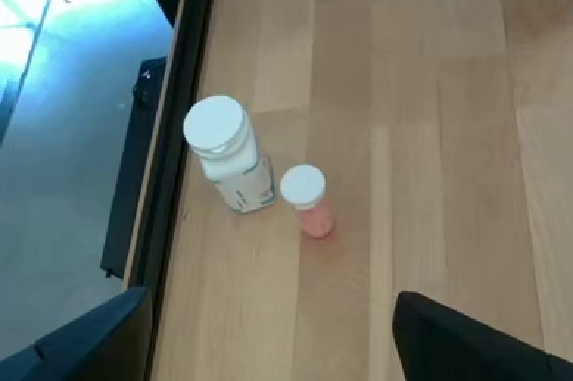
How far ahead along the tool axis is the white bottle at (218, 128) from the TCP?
19.7 centimetres
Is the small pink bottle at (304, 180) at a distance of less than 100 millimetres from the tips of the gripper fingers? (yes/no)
no
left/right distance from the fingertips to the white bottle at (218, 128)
1.8 centimetres to the left
